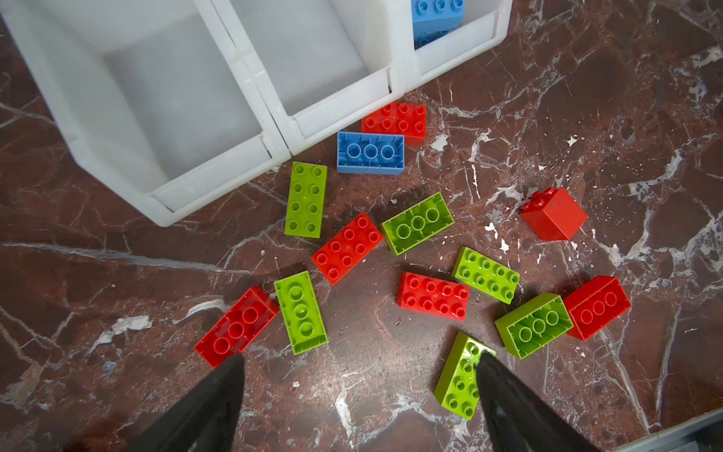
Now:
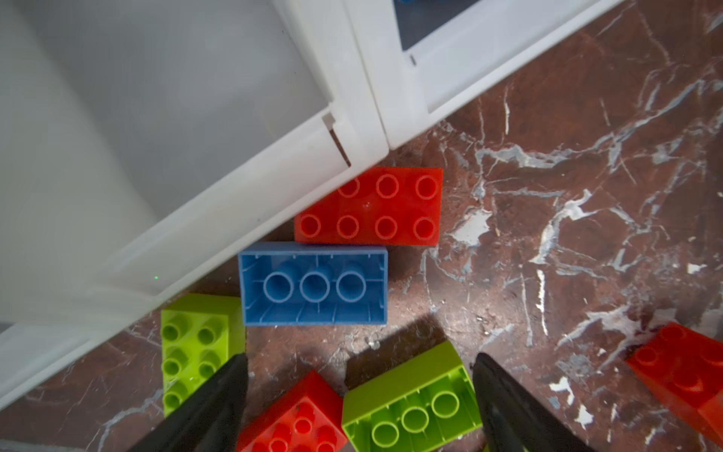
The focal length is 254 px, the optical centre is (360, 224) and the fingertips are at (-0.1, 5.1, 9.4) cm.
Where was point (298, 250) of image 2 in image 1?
[364, 133]
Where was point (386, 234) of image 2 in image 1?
[403, 128]
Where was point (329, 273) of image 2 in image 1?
[377, 146]
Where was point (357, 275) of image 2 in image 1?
[390, 147]
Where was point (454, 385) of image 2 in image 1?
[436, 209]
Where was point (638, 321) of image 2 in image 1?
[522, 193]
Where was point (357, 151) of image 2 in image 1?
[395, 86]
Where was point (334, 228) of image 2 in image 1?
[381, 124]
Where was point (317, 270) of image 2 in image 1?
[372, 144]
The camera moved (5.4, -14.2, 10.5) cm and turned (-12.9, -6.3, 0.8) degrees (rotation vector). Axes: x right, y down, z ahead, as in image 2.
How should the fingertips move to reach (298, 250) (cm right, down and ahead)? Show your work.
In image 1: (364, 133)
Lens distortion: small, but non-square pixels can throw off triangulation
Estimated depth ≈ 10.9 cm
Right of the camera = (x − centre x) × depth / focal length = (298 − 360) × 10.9 / 254 = -2.7 cm
Down from the camera = (y − centre y) × depth / focal length = (250 − 224) × 10.9 / 254 = 1.1 cm
Offset = (right, down, depth) − fingertips = (-2.7, 1.1, 10.9) − (-0.1, 5.1, 9.4) = (-2.6, -4.0, 1.5) cm
Is that point where the fingertips would close? no
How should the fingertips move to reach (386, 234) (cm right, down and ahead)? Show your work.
In image 1: (403, 128)
Lens distortion: small, but non-square pixels can throw off triangulation
Estimated depth ≈ 10.8 cm
Right of the camera = (x − centre x) × depth / focal length = (386 − 360) × 10.8 / 254 = 1.1 cm
Down from the camera = (y − centre y) × depth / focal length = (234 − 224) × 10.8 / 254 = 0.4 cm
Offset = (right, down, depth) − fingertips = (1.1, 0.4, 10.8) − (-0.1, 5.1, 9.4) = (1.2, -4.7, 1.4) cm
Is that point where the fingertips would close? no
